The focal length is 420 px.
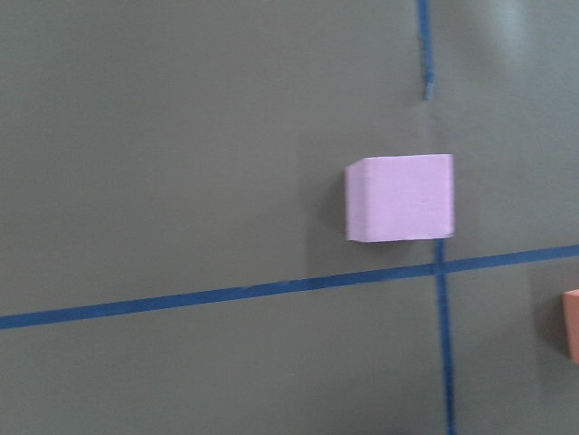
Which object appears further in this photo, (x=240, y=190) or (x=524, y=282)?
(x=524, y=282)

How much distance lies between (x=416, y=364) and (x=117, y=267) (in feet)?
0.84

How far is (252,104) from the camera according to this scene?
34.4 cm

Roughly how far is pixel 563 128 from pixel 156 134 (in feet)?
1.16

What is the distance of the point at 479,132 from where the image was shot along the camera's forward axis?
36.6 centimetres

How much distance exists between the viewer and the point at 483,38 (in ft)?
1.21

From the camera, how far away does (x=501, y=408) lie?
1.189 ft

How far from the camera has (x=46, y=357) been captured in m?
0.32

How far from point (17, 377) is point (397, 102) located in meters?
0.37

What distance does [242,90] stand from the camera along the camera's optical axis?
1.127 ft

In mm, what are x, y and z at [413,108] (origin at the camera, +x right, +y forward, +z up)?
(106, 360, 95)

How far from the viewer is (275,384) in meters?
0.34

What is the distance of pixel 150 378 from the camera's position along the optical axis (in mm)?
330

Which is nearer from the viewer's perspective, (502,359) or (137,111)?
(137,111)

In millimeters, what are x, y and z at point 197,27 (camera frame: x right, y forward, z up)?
(-75, 340, 155)

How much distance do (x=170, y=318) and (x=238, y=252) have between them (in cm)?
7.4

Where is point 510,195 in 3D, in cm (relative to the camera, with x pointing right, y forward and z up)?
(19.3, 36.9, 2.2)

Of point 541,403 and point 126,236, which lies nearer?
point 126,236

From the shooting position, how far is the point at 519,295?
14.46 inches

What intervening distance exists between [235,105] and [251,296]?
0.511 feet

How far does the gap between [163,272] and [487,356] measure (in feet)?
0.93
